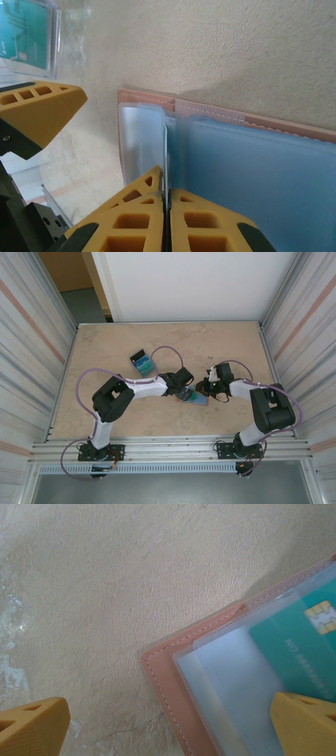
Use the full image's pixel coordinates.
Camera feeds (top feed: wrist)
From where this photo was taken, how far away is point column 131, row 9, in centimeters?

13.0 centimeters.

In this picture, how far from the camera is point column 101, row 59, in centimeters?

Around 17.4 centimeters.

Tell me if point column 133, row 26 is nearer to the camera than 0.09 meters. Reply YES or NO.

NO.

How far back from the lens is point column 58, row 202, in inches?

Somewhere near 20.7 inches.

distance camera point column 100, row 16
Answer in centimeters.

Estimated at 16.1 centimeters.

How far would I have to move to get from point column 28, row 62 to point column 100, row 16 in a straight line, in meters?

Best guess: 0.175 meters.

